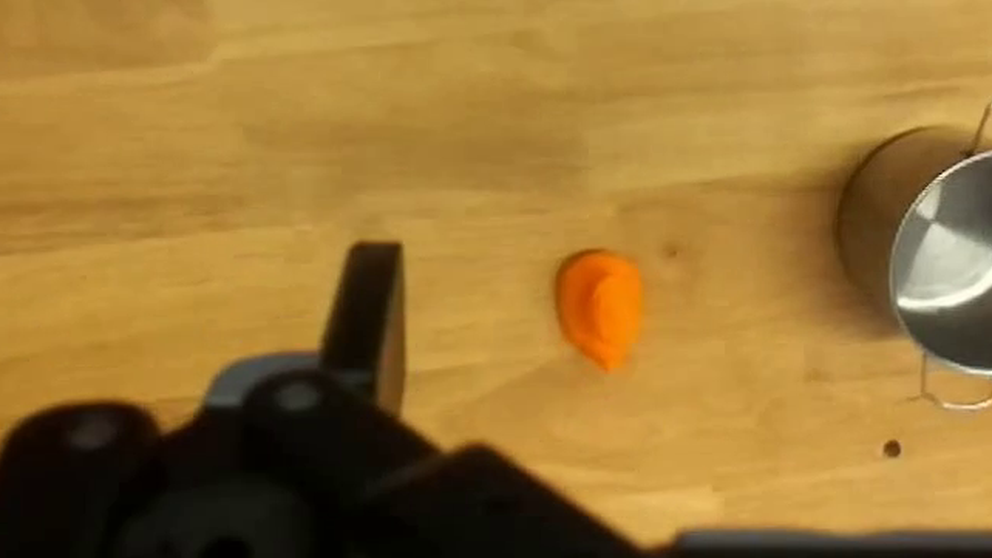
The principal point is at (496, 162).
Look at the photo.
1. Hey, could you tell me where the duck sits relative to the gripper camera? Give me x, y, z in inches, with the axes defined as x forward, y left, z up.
[19.9, -1.9, -2.5]
